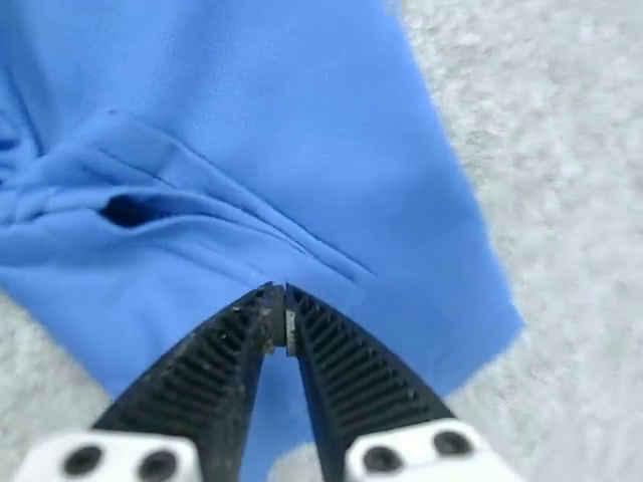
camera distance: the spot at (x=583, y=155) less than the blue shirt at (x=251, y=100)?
No
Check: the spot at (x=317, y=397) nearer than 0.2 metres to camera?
Yes
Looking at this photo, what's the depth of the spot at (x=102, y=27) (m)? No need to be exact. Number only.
0.12
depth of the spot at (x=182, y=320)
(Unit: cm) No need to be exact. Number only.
15
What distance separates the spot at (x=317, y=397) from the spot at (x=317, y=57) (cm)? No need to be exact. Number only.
10
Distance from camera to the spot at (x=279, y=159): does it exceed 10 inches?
No
